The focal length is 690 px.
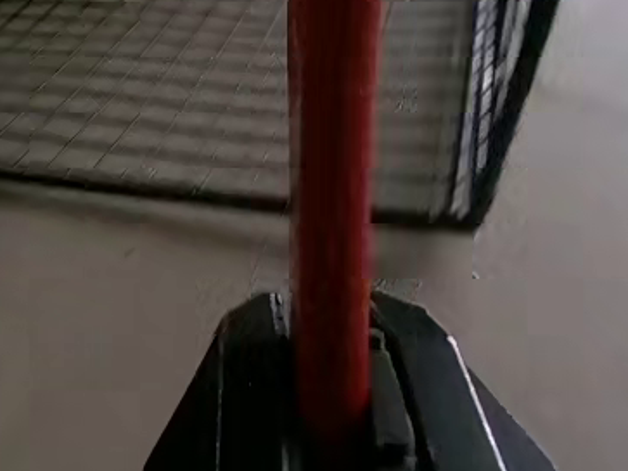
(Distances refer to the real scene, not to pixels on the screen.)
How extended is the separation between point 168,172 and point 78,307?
0.154 feet

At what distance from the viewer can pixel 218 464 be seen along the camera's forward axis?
0.059 m

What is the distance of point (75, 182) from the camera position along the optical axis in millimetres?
182

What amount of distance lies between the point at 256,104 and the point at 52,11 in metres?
0.101

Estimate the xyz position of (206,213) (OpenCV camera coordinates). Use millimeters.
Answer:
(-28, -6, 174)

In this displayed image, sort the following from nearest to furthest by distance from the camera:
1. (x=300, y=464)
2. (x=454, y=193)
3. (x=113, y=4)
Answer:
(x=300, y=464) < (x=454, y=193) < (x=113, y=4)

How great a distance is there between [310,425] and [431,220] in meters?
0.110

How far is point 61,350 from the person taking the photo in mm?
147

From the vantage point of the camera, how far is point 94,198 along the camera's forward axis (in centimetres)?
17.9

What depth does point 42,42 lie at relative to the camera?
23.3 cm

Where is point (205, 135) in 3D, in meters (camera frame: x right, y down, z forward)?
(-0.031, -0.029, 0.195)

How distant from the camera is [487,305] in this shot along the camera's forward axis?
15.3 cm

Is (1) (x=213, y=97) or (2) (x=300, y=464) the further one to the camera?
(1) (x=213, y=97)

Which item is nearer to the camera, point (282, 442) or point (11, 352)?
point (282, 442)

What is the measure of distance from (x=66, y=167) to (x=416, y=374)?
0.472ft

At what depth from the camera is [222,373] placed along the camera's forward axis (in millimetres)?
69

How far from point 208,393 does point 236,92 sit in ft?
0.512

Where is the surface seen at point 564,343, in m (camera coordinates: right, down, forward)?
(0.051, 0.022, 0.146)

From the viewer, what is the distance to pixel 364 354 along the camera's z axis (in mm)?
65

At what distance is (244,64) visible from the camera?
8.70 inches

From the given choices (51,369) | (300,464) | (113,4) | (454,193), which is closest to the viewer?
(300,464)

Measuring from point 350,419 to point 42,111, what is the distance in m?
0.173

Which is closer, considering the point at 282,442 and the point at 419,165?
the point at 282,442
